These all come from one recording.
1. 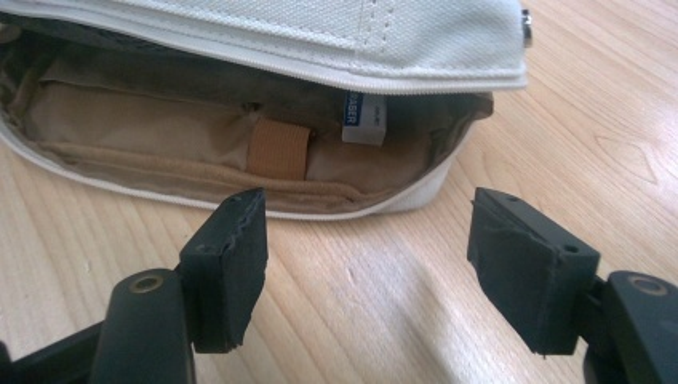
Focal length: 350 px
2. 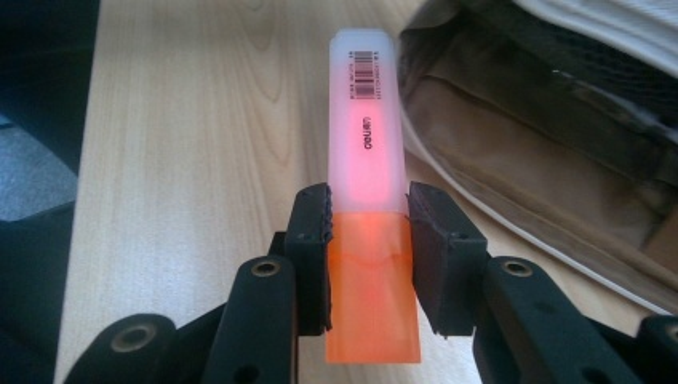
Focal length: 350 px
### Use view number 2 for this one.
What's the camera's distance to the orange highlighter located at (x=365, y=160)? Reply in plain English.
About 3.8 inches from the camera.

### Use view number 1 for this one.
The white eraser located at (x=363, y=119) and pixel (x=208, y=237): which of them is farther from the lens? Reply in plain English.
the white eraser located at (x=363, y=119)

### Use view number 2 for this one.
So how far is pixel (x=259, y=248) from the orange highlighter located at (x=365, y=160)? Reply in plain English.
Looks like 2.9 inches.

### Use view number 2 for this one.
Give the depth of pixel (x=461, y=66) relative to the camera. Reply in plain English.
It's roughly 6.9 inches from the lens.

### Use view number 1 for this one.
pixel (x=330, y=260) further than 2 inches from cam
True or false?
True

